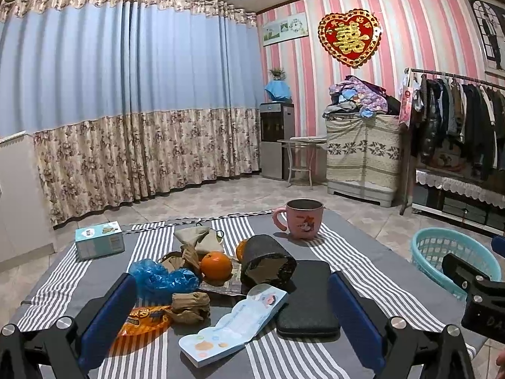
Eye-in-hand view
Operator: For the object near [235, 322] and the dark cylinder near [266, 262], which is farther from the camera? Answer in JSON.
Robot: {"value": "dark cylinder"}
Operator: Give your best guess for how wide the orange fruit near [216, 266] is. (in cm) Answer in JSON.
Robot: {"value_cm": 4.8}
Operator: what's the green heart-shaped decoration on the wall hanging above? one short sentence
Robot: The heart decoration is red and gold, not green, and it hangs above the pile of clothes.
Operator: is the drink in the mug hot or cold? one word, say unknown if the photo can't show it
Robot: Unknown
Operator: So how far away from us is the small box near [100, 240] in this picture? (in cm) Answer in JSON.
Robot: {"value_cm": 42.1}
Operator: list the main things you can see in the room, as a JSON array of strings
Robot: ["mug", "orange fruit", "blue plastic bag", "crumpled brown material", "orange netting", "small box", "dark cup-like container", "flat black object", "light blue patterned item", "striped cloth", "laundry basket", "clothes rack", "pile of clothes", "curtains", "heart-shaped wall decoration", "small side table", "robot grippers"]
